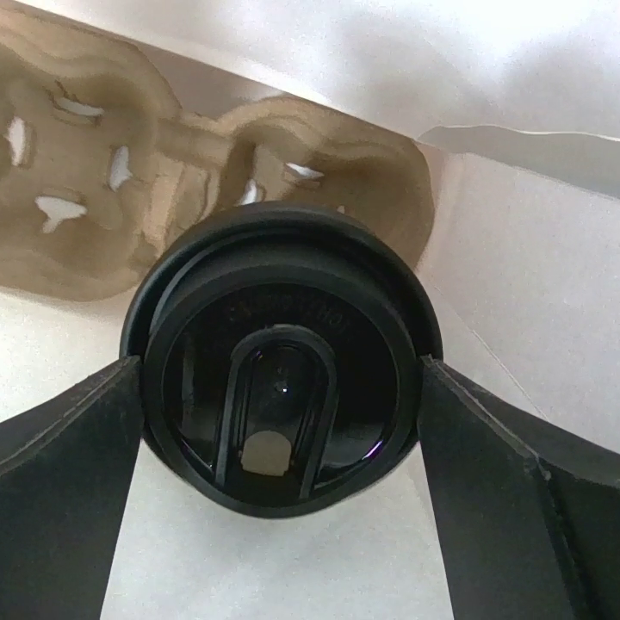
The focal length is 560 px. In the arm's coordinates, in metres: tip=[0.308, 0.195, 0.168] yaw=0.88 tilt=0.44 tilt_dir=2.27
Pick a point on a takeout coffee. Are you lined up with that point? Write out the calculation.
Takeout coffee: at (278, 375)
Spot straight below the gripper: (276, 371)
Error right in the image ≈ 0.001 m
Error up in the image ≈ 0.001 m
Image right, in the arm's axes = (cos(yaw), sin(yaw)) = (cos(0.88), sin(0.88)) = (0.637, 0.771)
Image up, in the arm's axes = (-sin(yaw), cos(yaw)) = (-0.771, 0.637)
Move = error right · image right + error up · image up = 0.001 · (0.637, 0.771) + 0.001 · (-0.771, 0.637) = (0.000, 0.001) m
Goal = tip + move = (0.308, 0.195) + (0.000, 0.001) = (0.308, 0.196) m
Distance to move = √(0.000² + 0.001²) = 0.001 m
Lined up (within 0.02 m)? 0.001 < 0.02, so yes
